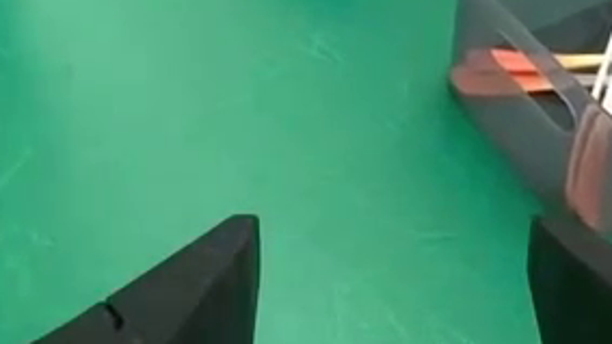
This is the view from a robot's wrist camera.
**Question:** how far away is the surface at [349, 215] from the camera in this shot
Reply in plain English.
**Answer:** Along the camera's viewing axis, the surface at [349, 215] is 32.4 centimeters out.

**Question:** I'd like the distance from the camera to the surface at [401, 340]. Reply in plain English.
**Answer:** The estimated depth of the surface at [401, 340] from the camera is 29.1 centimeters.

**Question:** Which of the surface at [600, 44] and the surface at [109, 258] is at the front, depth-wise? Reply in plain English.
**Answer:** Comparing the surface at [600, 44] and the surface at [109, 258], the smaller distance from the camera belongs to the surface at [109, 258].

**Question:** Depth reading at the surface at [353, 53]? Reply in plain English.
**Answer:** From where the picture was taken, the surface at [353, 53] is about 38.4 centimeters away.

